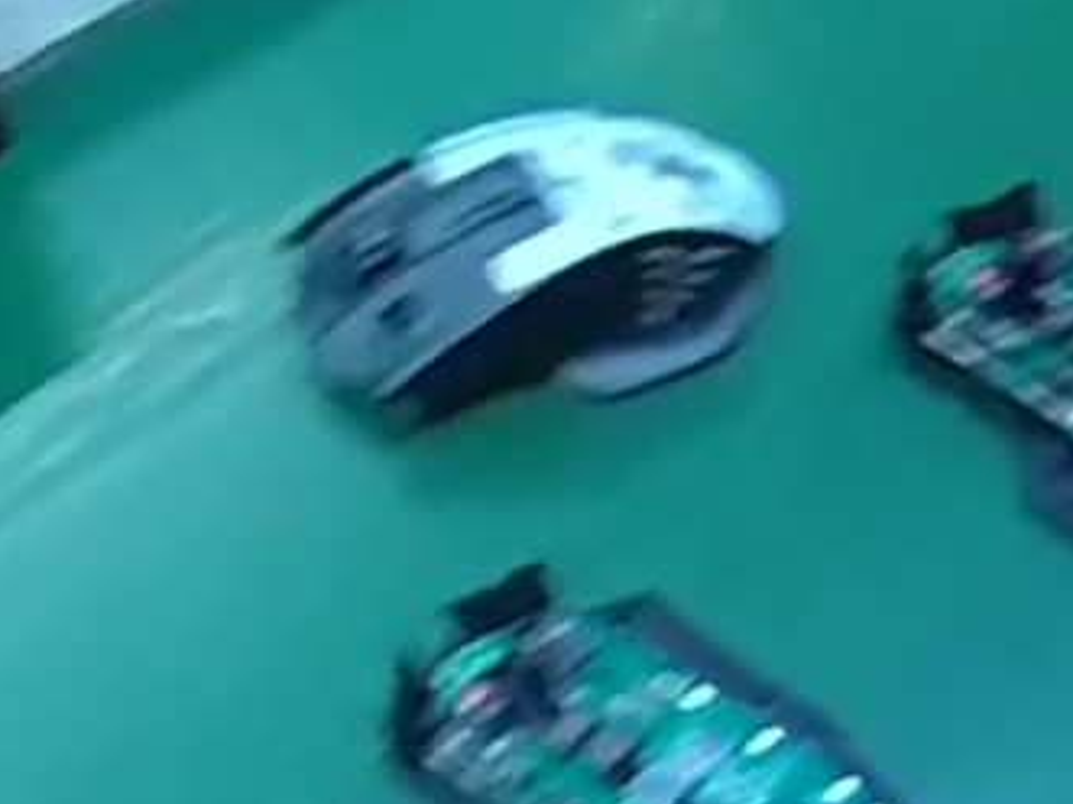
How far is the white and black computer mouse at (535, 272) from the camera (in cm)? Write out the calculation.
Endpoints: (291, 304), (786, 216)
Physical size ≈ 11.8 cm
Apparent size = √((786 − 291)² + (304 − 216)²) = 503 px
Focal length ≈ 2170 px
Distance = focal length × physical size / apparent size = 2170 × 11.8 / 503 = 50.9 cm
